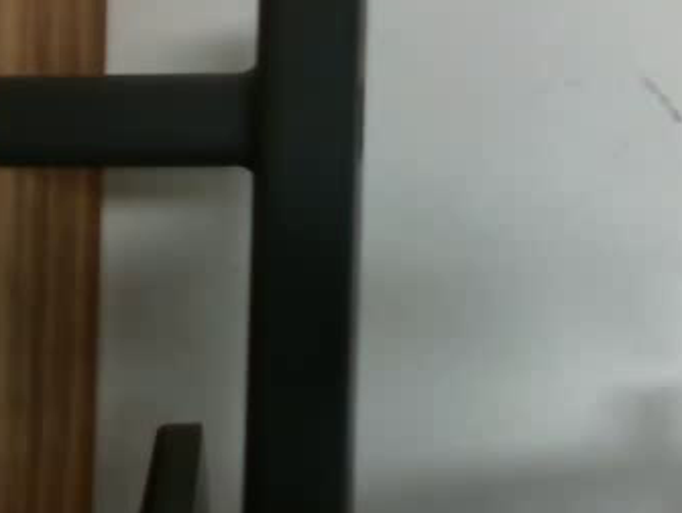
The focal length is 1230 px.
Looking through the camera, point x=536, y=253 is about 22.6 cm away.
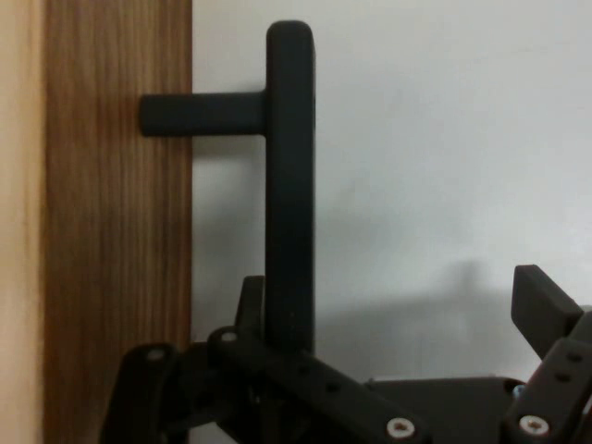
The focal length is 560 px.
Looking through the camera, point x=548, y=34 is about 21.8 cm away.
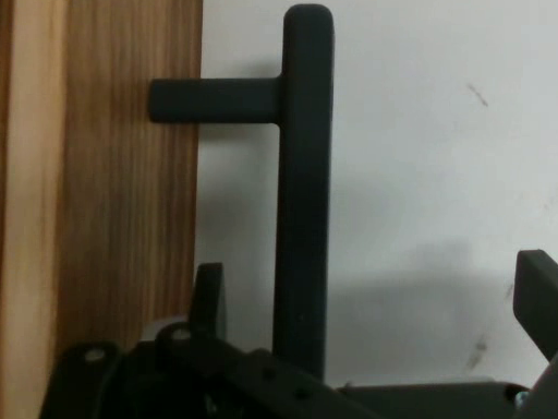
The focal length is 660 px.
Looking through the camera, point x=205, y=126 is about 25.2 cm away.
